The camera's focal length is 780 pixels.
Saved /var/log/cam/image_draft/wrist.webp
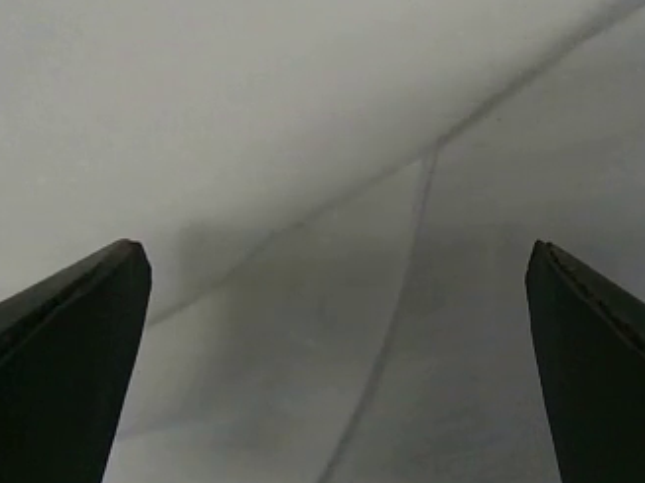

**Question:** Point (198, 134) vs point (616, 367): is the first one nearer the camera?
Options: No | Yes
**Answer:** No

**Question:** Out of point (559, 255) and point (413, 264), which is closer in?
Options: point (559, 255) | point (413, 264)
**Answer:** point (559, 255)

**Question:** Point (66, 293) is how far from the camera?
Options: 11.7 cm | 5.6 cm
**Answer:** 11.7 cm

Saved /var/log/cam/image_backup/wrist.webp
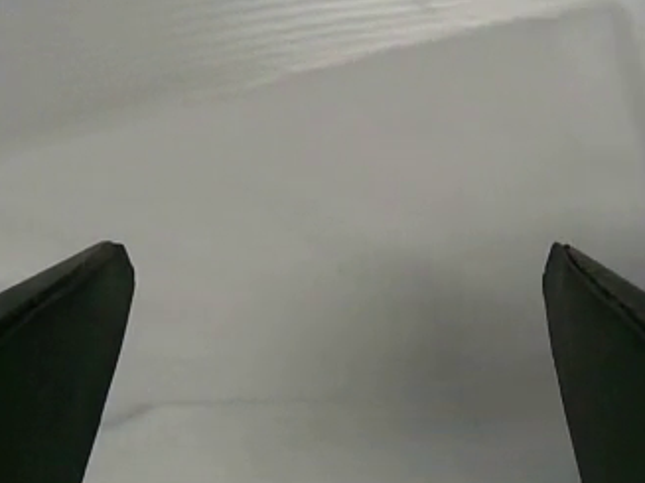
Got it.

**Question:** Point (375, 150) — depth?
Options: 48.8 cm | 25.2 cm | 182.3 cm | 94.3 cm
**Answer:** 25.2 cm

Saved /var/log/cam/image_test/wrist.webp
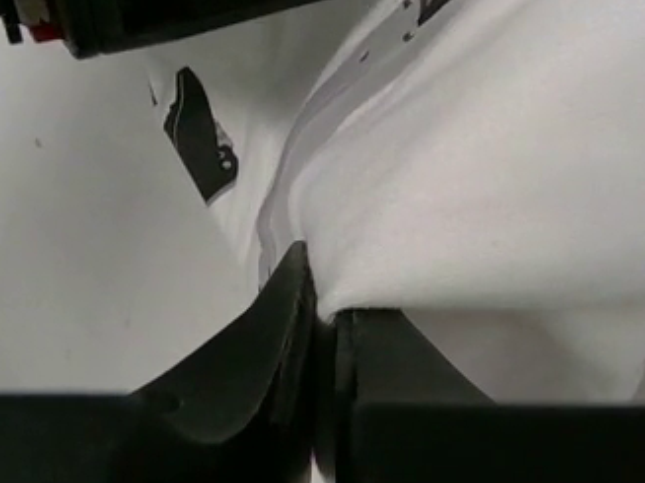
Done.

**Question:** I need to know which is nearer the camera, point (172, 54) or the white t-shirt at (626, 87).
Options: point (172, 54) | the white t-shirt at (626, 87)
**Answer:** the white t-shirt at (626, 87)

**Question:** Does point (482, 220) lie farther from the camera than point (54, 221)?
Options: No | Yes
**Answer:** No

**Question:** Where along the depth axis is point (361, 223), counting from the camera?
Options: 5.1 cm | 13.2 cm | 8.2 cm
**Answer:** 13.2 cm

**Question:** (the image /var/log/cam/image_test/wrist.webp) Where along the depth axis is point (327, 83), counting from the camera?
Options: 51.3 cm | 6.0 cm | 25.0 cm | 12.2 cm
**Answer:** 25.0 cm

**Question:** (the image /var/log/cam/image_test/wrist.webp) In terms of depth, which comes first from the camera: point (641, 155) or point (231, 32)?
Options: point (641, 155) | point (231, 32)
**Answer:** point (641, 155)

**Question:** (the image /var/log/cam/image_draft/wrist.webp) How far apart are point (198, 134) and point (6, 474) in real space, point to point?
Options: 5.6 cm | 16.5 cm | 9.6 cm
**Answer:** 9.6 cm

